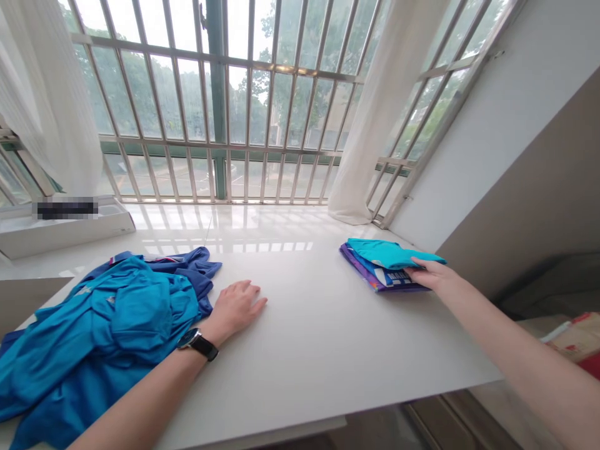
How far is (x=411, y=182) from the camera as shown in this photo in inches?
37.07

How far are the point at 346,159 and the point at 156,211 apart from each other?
119.0 centimetres

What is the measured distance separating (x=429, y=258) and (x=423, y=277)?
0.306 ft

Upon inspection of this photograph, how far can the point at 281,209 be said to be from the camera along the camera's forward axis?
1256mm

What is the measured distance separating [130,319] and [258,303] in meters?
0.225

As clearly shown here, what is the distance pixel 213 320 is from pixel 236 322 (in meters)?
0.043

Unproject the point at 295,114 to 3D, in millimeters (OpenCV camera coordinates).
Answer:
(-26, -722, 962)

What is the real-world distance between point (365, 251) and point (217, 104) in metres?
1.061

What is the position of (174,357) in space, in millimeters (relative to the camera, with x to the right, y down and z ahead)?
(-188, 261, 266)

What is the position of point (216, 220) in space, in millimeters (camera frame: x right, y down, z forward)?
(-572, -38, 1261)

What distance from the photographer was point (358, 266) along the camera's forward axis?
0.586 meters

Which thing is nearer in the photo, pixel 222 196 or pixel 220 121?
pixel 220 121

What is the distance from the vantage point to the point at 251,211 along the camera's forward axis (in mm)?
1235

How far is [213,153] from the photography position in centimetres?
101.2

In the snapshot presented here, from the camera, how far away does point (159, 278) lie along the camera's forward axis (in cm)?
38.6

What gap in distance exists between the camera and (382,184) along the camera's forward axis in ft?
3.661

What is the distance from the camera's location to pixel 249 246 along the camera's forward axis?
1.470 metres

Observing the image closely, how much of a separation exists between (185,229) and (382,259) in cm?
126.2

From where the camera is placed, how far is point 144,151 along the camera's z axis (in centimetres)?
85.8
